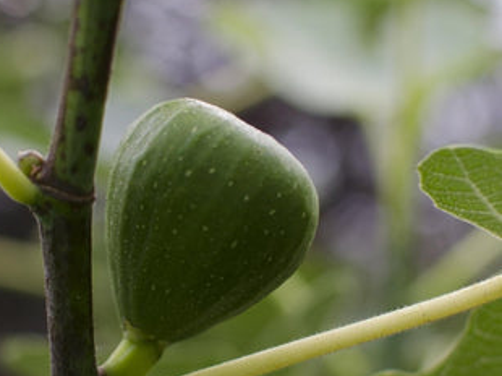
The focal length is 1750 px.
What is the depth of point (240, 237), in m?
0.294
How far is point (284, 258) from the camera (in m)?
0.298
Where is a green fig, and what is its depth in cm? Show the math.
Pixel: (201, 219)
Edges: (156, 346), (237, 119)
Apparent size = √((237 - 156)² + (346 - 119)²) = 241 px
True size ≈ 4.1 cm
Depth = focal length × true size / apparent size = 1750 × 4.1 / 241 = 29.8 cm
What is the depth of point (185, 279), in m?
0.295
